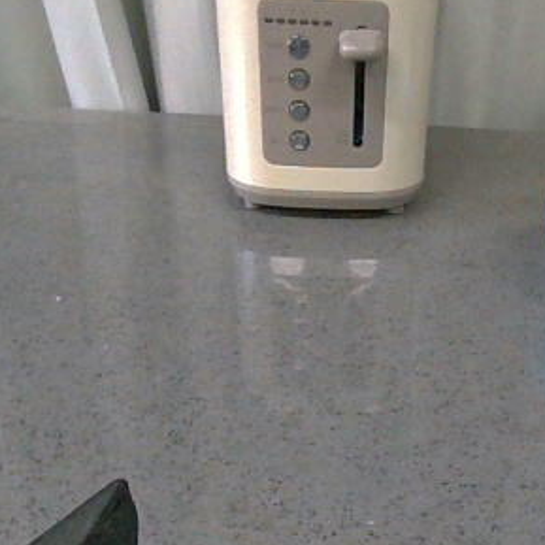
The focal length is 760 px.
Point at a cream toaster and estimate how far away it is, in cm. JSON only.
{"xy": [325, 4], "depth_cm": 47.5}
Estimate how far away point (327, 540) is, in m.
0.298
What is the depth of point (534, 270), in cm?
50.5
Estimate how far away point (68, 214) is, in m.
0.563
